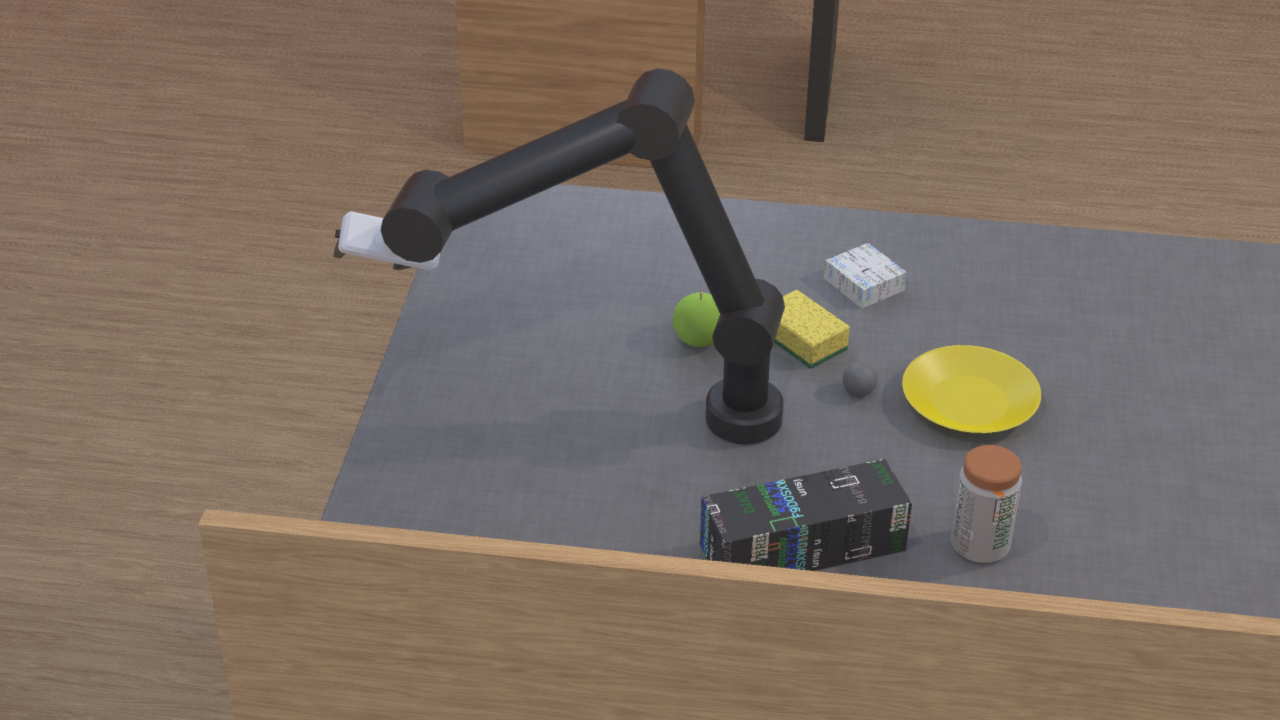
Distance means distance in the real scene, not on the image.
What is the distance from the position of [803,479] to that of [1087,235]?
0.677m

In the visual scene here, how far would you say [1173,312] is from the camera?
237.0 cm

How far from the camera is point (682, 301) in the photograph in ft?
7.518

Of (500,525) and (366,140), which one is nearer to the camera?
(500,525)

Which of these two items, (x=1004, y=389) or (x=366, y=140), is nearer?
(x=1004, y=389)

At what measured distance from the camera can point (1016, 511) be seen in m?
2.007

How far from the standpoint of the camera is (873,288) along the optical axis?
2362 mm

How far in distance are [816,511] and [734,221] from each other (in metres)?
0.623

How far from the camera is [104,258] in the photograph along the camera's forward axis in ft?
12.761

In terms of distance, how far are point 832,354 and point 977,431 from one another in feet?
0.705

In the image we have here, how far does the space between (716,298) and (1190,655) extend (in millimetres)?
661

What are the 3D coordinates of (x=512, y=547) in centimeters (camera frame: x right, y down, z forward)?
(-11.0, 16.2, 168.8)

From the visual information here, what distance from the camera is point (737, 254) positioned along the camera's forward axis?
2.056 meters

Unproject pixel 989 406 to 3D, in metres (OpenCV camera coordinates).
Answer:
(0.396, 0.053, 2.223)

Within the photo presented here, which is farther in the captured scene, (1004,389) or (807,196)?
(807,196)

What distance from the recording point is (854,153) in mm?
4210

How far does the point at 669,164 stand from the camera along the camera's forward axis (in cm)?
198.7
